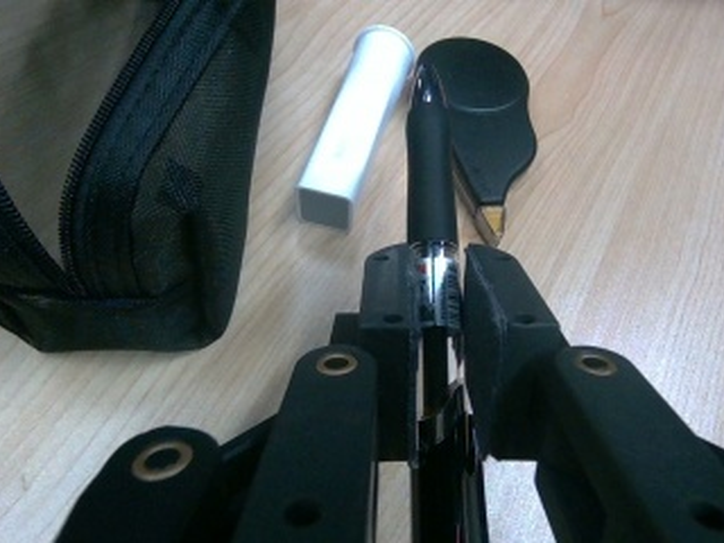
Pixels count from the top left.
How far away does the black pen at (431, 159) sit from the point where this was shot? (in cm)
12.7
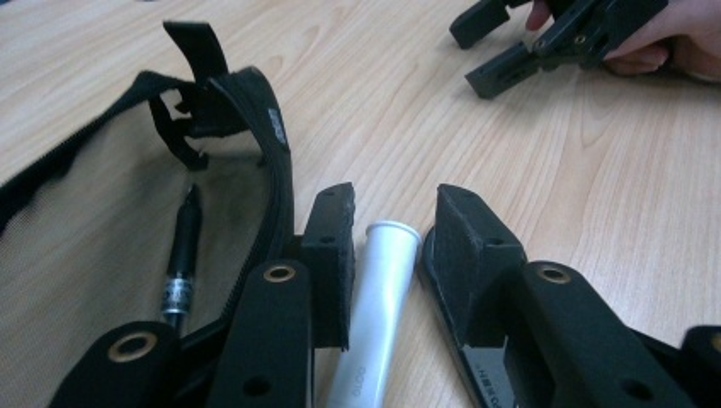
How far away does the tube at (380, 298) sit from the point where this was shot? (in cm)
15.2
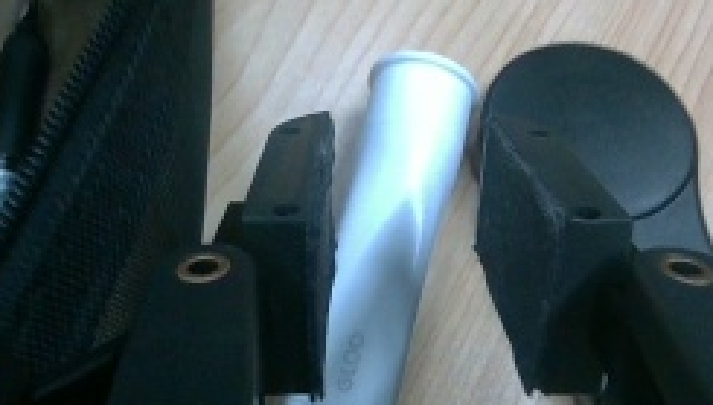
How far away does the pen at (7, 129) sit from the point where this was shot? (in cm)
15.3
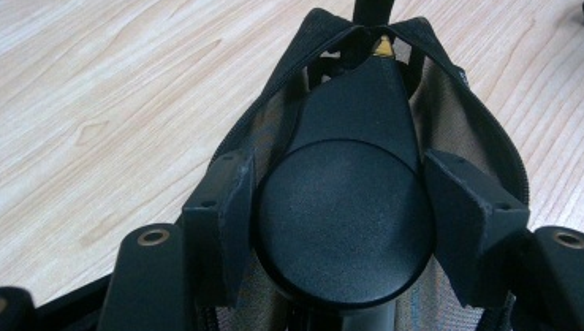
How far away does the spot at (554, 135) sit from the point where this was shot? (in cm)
19.1
